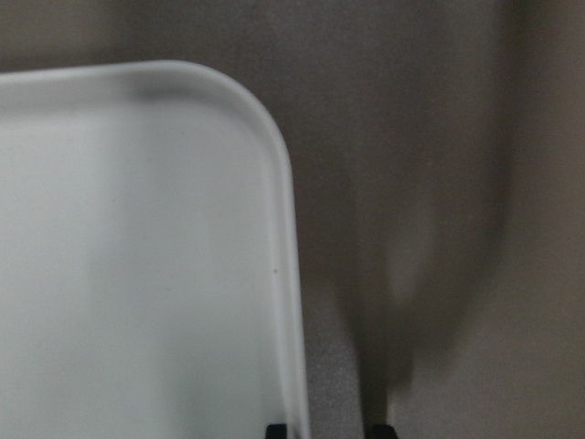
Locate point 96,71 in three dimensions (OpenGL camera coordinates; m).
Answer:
(-0.060, 0.045, -0.129)

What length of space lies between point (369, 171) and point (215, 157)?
51mm

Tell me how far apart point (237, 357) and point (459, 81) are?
0.119m

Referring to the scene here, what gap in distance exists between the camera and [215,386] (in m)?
0.149

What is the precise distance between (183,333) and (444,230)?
0.318ft

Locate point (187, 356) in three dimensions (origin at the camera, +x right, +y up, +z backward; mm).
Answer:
(-37, -48, -147)

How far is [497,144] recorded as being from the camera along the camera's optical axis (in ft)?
0.460

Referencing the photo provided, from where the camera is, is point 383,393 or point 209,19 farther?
point 383,393

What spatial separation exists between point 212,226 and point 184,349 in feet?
0.147

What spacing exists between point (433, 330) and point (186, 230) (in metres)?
0.094

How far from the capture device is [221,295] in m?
0.145

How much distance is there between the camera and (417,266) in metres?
0.147

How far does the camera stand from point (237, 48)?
0.133 metres

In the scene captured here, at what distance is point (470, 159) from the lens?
0.141 m

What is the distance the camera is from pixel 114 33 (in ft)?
0.433

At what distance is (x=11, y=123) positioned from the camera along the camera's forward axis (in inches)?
5.27

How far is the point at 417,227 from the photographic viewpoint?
0.474ft

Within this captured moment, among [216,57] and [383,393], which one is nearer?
[216,57]

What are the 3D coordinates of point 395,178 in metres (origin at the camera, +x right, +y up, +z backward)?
(0.034, 0.013, -0.141)

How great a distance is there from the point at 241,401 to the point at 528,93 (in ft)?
0.468
